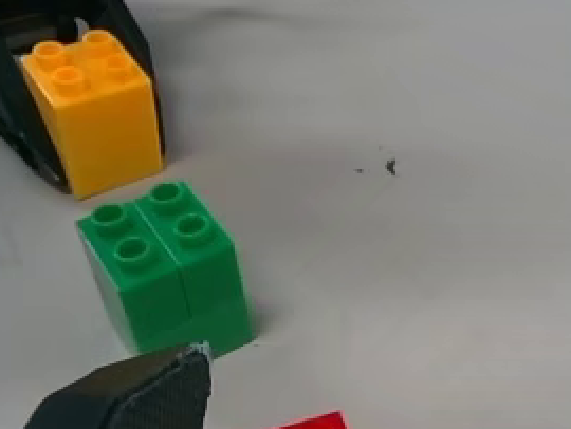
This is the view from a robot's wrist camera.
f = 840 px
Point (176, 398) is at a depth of 9.0 centimeters.
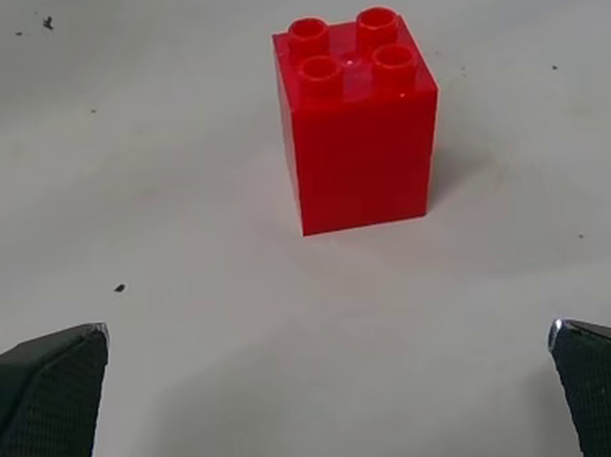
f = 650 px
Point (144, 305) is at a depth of 14.2 centimeters.
